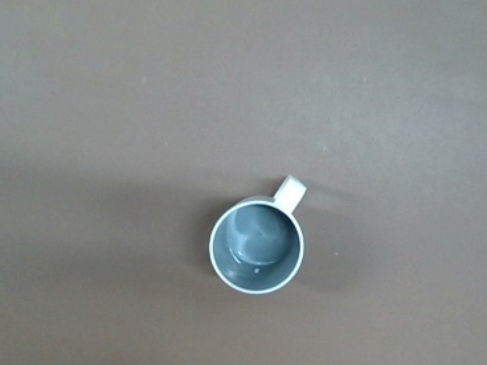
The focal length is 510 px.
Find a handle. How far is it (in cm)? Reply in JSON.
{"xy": [293, 189], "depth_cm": 48.4}
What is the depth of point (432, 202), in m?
0.522
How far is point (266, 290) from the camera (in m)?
0.448
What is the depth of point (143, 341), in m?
0.554
